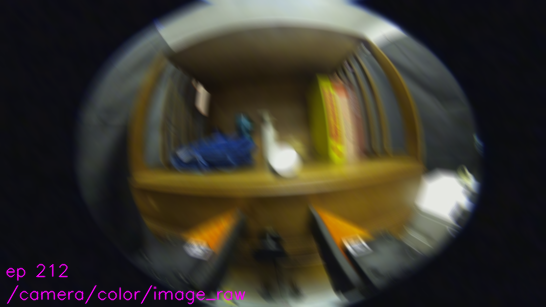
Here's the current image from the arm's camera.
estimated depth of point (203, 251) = 5.9 centimetres
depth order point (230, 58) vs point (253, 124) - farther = point (253, 124)
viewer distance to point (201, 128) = 57.4 centimetres
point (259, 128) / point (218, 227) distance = 54.9 centimetres
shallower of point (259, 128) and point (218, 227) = point (218, 227)
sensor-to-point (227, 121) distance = 60.7 centimetres
